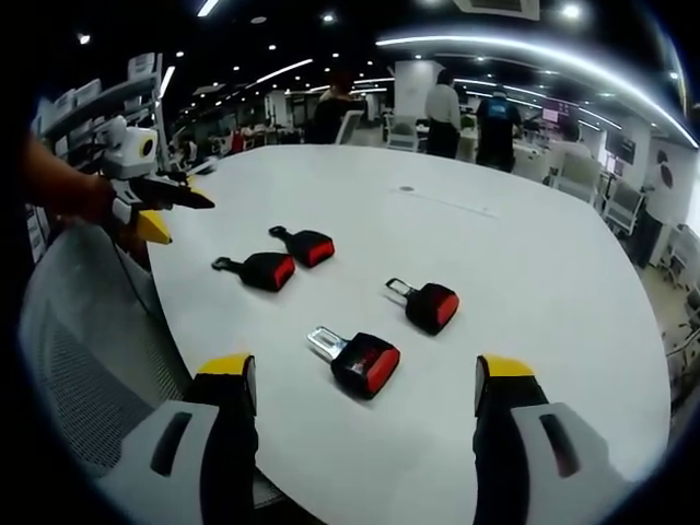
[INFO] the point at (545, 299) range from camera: 24.7 cm
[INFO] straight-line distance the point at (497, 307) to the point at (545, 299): 9.5 cm
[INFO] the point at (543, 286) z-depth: 26.8 cm
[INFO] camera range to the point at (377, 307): 26.6 cm
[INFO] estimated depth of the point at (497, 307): 24.8 cm
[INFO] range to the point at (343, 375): 17.4 cm
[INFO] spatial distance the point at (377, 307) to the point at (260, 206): 44.8 cm
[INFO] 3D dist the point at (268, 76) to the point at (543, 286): 674.0 cm
